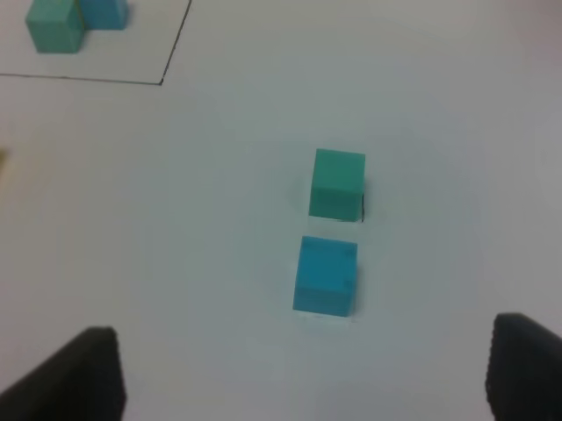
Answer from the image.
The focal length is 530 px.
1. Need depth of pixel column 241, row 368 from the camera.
0.351 m
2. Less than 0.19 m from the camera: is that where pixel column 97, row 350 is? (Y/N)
Y
